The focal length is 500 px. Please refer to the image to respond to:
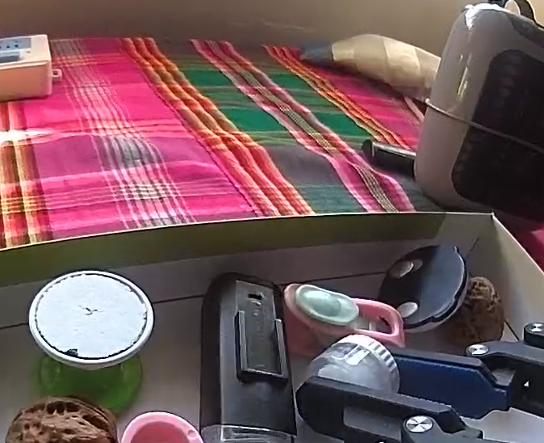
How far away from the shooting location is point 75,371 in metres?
0.128

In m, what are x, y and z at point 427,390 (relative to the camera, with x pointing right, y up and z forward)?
(0.051, -0.050, 0.147)

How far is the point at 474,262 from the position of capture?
25.0 cm

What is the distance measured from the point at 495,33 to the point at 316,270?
174 millimetres

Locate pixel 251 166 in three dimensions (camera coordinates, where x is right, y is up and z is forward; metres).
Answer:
(-0.011, 0.031, 0.281)

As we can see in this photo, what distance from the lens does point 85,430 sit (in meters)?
0.106

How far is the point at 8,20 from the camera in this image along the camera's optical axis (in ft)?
1.415

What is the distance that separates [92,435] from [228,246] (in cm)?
8.6

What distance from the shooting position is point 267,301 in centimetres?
16.5

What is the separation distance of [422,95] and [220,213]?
12.77 inches

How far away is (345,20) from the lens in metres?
0.585

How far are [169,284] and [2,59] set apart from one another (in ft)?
0.734

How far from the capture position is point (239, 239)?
6.99 inches

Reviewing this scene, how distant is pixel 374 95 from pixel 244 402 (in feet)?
1.271

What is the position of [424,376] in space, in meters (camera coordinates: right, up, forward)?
(0.049, -0.045, 0.147)

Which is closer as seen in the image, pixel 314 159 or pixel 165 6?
pixel 314 159

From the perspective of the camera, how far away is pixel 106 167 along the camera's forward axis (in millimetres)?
245

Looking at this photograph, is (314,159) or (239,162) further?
(314,159)

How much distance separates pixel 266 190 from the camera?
0.867 ft

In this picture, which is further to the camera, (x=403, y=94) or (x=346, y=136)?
(x=403, y=94)

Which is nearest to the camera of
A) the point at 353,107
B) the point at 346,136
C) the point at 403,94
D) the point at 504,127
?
the point at 504,127

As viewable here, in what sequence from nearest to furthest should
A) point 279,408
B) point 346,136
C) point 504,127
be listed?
point 279,408 < point 504,127 < point 346,136

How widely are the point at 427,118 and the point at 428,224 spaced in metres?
0.100
